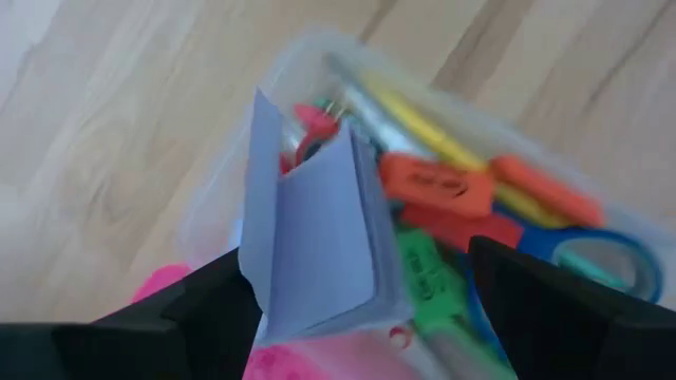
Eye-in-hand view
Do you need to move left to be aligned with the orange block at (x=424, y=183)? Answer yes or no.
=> no
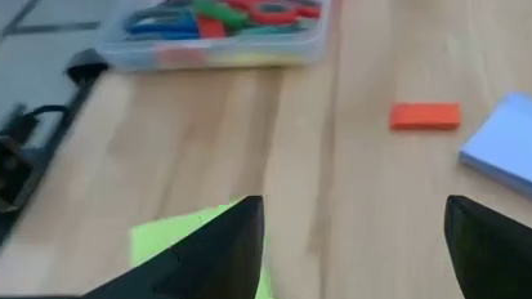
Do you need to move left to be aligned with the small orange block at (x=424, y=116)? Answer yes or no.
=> no
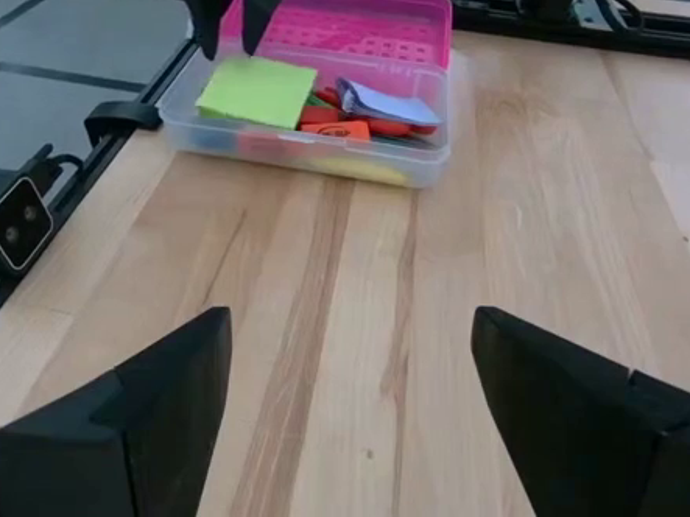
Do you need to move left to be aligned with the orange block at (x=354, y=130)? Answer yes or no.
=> no
